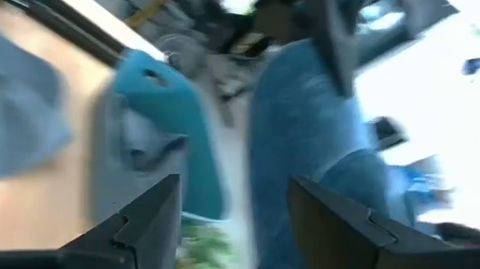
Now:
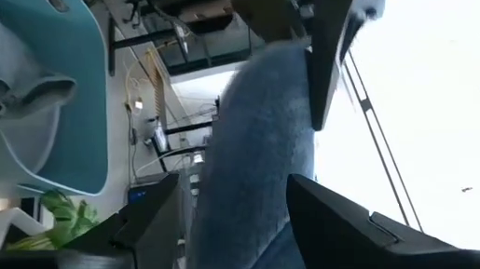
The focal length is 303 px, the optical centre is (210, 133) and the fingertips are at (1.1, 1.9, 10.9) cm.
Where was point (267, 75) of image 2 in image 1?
[279, 71]
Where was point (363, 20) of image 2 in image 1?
out of view
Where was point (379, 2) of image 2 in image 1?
out of view
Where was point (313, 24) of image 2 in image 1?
[308, 22]
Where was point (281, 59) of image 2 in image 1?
[289, 55]
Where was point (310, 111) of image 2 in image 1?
[331, 82]
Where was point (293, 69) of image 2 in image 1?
[302, 58]
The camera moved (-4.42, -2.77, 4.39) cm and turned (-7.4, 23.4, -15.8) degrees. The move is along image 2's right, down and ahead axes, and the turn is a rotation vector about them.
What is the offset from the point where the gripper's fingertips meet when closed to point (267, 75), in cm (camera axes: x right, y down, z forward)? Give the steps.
Match in image 1: (279, 71)
Lens distortion: small
Corrected for the turn = (279, 71) rotated by (7.4, -23.4, 15.8) degrees = (175, 35)
Parallax in x = 175 − 267 = -92 px
Pixels from centre = 175 − 210 = -35 px
Depth = (focal length × move right − pixels from centre × move ahead) / parallax = (303 × (-4.42) − (-35) × 4.39) / (-92) = (-1339.26 − (-153.65)) / (-92) = -1185.61 / (-92) = 12.9 cm
Right of the camera = (x − centre x) × depth / focal length = (267 − 210) × 12.9 / 303 = 2.4 cm
Down from the camera = (y − centre y) × depth / focal length = (75 − 133) × 12.9 / 303 = -2.5 cm
From the fingertips = (right, down, depth) − fingertips = (2.4, -2.5, 12.9) − (1.1, 1.9, 10.9) = (1.3, -4.4, 2.0) cm
If I closed now, would that point be between the fingertips? no
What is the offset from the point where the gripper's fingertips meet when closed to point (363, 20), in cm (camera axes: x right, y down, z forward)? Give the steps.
Match in image 1: out of view, so can't triangulate
Depth ≈ 16.6 cm
Right of the camera = (x − centre x) × depth / focal length = (363 − 210) × 16.6 / 303 = 8.4 cm
Down from the camera = (y − centre y) × depth / focal length = (20 − 133) × 16.6 / 303 = -6.2 cm
From the fingertips = (right, down, depth) − fingertips = (8.4, -6.2, 16.6) − (1.1, 1.9, 10.9) = (7.3, -8.1, 5.7) cm
If I closed now, would that point be between the fingertips? no
